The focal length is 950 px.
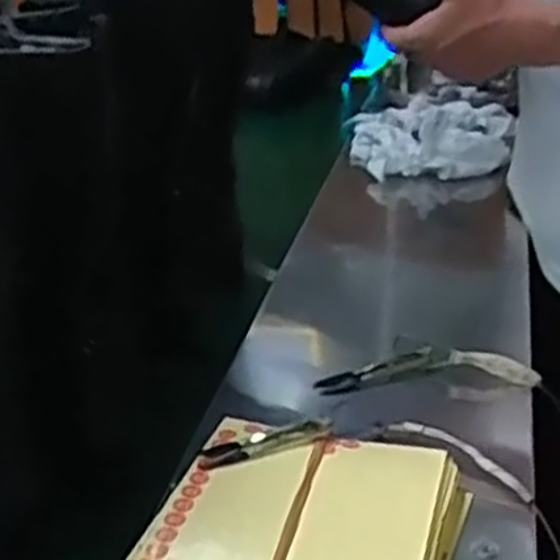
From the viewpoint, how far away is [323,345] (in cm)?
185.3

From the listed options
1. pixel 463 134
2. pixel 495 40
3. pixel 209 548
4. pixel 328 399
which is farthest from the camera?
pixel 463 134

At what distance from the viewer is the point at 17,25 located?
58.9 cm

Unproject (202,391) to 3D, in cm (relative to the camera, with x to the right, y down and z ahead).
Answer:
(-7.3, 10.5, 89.1)

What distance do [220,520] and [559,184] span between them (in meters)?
0.515

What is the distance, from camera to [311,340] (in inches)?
72.51

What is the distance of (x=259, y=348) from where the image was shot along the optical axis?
1776 millimetres

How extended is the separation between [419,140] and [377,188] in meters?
0.087

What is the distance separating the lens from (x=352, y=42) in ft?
5.784

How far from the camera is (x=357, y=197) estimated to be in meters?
1.534

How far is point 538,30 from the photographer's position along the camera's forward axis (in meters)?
0.803

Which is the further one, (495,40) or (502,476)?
(495,40)

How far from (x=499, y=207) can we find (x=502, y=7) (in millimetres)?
588

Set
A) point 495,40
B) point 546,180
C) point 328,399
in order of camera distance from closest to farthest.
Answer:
point 328,399, point 495,40, point 546,180

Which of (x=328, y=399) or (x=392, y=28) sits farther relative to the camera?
(x=392, y=28)

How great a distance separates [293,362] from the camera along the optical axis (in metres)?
1.806

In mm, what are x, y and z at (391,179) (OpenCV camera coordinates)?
(139, -126, 1184)

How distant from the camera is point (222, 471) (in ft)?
2.019

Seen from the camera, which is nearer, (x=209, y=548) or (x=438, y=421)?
(x=209, y=548)

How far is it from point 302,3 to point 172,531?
115.9 cm

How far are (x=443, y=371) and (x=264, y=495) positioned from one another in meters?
0.218

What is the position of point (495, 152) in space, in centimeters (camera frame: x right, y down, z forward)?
(27.1, -16.0, 120.0)

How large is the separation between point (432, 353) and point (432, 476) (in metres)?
0.141
